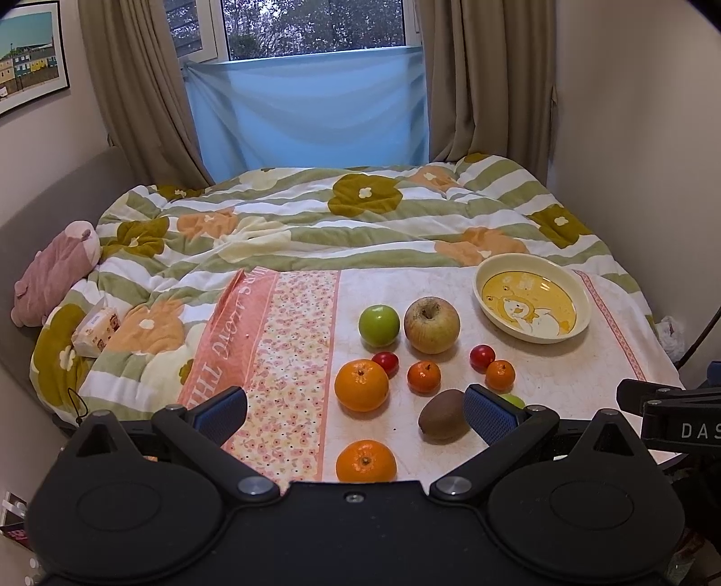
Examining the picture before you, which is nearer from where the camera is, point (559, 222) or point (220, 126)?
point (559, 222)

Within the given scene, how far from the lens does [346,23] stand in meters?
1.133

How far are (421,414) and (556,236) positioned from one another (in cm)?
90.3

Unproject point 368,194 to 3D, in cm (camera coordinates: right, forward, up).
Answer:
(4.6, 111.6, 41.1)

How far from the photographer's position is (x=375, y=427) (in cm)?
36.8

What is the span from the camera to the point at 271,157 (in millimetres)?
1544

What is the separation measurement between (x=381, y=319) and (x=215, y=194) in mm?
1264

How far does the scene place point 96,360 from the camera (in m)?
0.663

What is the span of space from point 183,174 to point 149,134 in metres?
0.291

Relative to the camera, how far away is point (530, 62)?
41.59 inches

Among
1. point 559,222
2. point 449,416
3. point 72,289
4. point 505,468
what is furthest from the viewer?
point 559,222

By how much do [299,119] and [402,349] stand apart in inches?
56.40

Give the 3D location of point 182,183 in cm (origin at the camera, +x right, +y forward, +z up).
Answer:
(-88.1, 146.1, 66.0)

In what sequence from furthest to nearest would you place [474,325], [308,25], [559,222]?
[308,25]
[559,222]
[474,325]

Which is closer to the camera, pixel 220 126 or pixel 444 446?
pixel 444 446

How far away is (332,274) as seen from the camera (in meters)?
0.581

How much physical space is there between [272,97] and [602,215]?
157.6 cm

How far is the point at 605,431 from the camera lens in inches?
2.86

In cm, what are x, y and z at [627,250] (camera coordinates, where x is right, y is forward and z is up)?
(102.4, 93.9, 23.4)

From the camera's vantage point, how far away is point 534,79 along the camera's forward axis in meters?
1.108

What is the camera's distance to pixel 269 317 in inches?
20.22

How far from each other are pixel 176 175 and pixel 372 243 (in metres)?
1.164

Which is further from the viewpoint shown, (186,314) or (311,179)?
(311,179)
